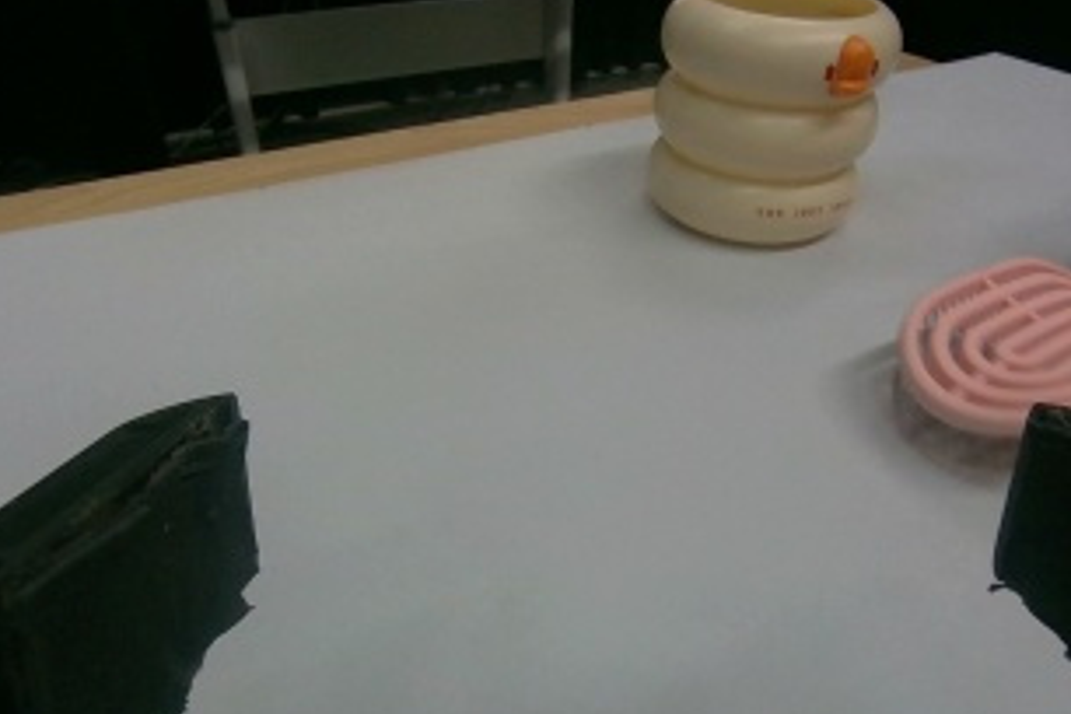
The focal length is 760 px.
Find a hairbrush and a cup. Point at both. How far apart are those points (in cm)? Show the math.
Hairbrush: pixel (1048, 330), depth ≈ 25.4 cm
Cup: pixel (764, 110), depth ≈ 31.9 cm
Difference in the image plane ≈ 12.5 cm
Depth difference = 31.9 - 25.4 = 6.5 cm
Total distance = √(difference in the image plane² + depth difference²) = √(12.5² + 6.5²) = 14.1 cm
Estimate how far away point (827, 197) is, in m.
0.348
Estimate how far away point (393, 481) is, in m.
0.237
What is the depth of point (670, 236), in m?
0.366
